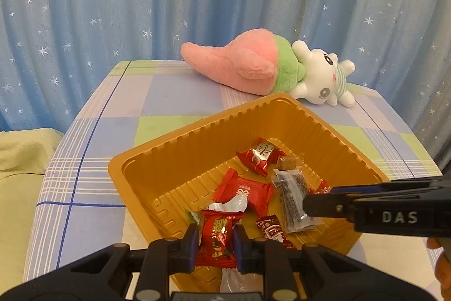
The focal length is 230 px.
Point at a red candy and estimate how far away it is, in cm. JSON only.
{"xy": [258, 192], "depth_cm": 26.2}
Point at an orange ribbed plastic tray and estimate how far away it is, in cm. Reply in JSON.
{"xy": [169, 175], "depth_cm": 27.0}
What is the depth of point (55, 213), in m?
0.241
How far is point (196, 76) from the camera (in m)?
0.497
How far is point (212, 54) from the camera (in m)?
0.425
